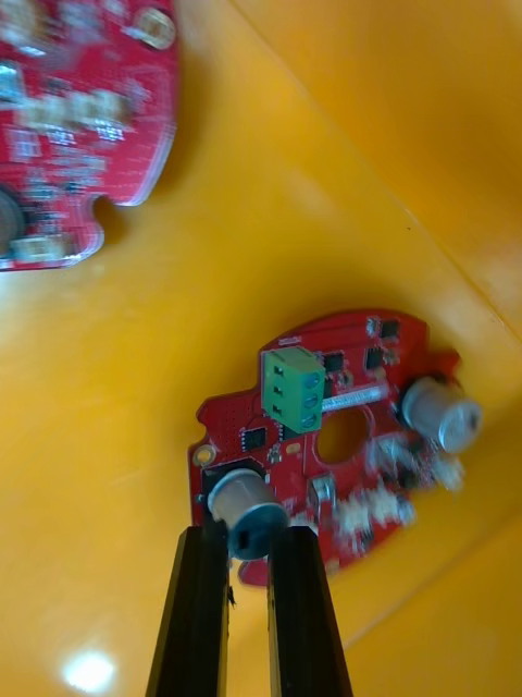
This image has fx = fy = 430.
For the surface at (357, 624) versus the round red circuit board @ (337, 435), closer to the camera is the round red circuit board @ (337, 435).
Between the surface at (38, 247) and the surface at (29, 428), the one closer to the camera is the surface at (38, 247).
Out of the surface at (35, 112) and the surface at (122, 484), the one further from the camera is the surface at (122, 484).
The actual distance between the surface at (122, 484) and the round red circuit board @ (337, 435) is close to 7.1 centimeters.
From the viewpoint of this photo, the surface at (214, 278) is 11.8 centimeters away.
